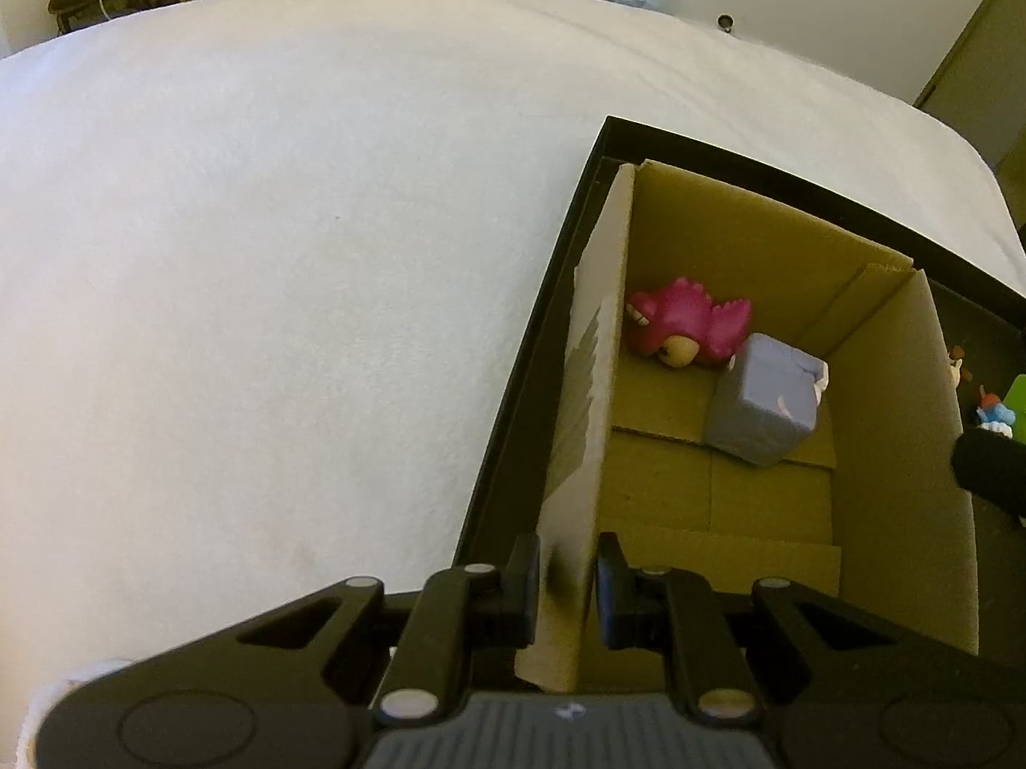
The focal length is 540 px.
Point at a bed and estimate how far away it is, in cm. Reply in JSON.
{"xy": [286, 257], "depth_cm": 27.5}
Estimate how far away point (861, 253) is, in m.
0.21
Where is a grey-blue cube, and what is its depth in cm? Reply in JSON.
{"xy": [766, 407], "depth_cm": 21.5}
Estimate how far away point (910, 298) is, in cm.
20.8
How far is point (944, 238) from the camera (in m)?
0.38
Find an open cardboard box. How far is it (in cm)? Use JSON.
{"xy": [897, 439], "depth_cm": 20.7}
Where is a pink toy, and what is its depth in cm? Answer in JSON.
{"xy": [686, 323], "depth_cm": 24.1}
